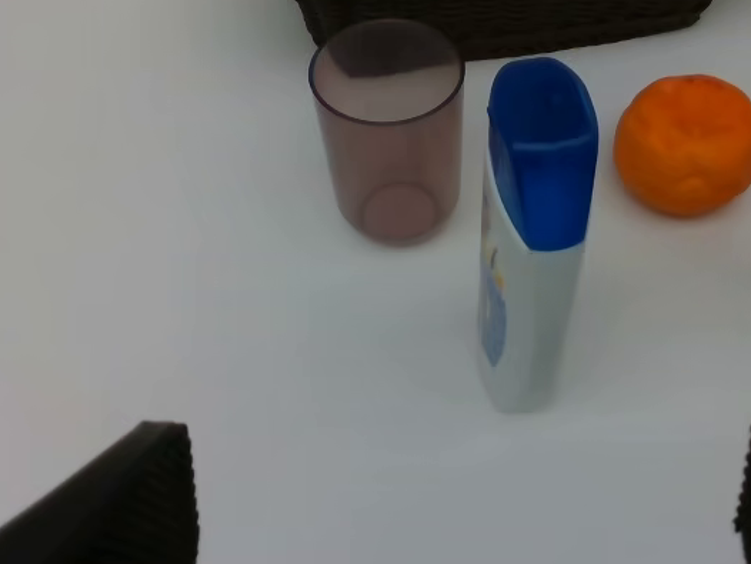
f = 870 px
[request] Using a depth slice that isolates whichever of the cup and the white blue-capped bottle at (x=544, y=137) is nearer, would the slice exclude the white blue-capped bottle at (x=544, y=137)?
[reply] no
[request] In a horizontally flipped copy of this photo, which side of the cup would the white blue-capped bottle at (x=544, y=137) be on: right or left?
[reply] left
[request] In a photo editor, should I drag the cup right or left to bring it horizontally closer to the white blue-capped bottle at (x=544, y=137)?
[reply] right
